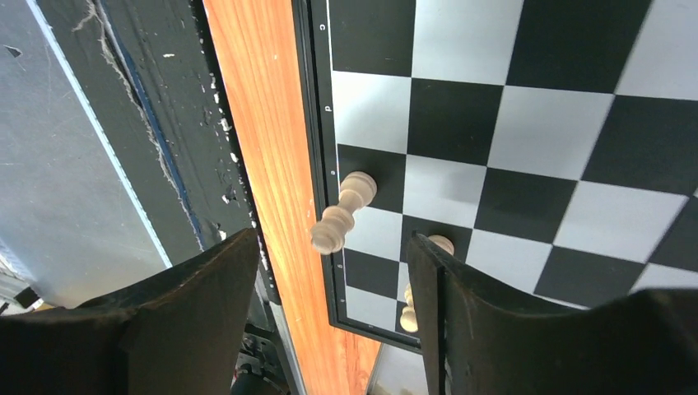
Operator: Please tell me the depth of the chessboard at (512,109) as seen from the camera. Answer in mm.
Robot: 135 millimeters
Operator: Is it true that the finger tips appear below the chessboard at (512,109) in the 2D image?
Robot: Yes
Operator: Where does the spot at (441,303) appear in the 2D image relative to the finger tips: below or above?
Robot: Below
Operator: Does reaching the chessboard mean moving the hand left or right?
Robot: Right
